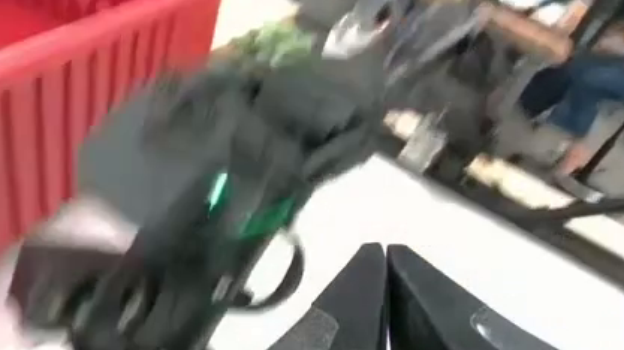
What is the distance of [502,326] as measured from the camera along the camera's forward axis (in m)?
0.066

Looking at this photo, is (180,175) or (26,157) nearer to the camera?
(180,175)

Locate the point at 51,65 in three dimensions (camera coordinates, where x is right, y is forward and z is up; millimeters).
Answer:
(-203, 390, 86)

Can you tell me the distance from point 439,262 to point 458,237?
77mm

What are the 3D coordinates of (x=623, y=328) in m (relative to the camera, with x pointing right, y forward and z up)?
(0.447, 0.662, -0.220)

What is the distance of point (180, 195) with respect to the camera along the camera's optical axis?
0.647 feet

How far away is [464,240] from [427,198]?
0.094 metres

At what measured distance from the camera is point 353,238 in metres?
0.653

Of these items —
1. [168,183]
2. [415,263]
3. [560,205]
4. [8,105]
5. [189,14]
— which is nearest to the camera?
[415,263]

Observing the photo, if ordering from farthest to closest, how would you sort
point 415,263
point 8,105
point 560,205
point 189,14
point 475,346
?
point 560,205
point 189,14
point 8,105
point 415,263
point 475,346

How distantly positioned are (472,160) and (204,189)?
2.079 feet

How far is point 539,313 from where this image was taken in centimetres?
64.0

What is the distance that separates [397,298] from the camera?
0.086m

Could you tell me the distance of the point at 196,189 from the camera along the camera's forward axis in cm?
20.1

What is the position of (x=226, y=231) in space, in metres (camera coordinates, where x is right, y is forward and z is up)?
(-0.039, 0.226, -0.026)

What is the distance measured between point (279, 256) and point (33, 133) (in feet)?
0.917

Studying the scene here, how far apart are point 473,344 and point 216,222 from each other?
0.545 feet

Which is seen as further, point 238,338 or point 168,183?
point 238,338

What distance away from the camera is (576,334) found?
24.76 inches

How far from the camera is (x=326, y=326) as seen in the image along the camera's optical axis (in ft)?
0.221

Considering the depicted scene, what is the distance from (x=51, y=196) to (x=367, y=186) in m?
0.432

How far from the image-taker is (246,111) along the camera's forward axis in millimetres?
220
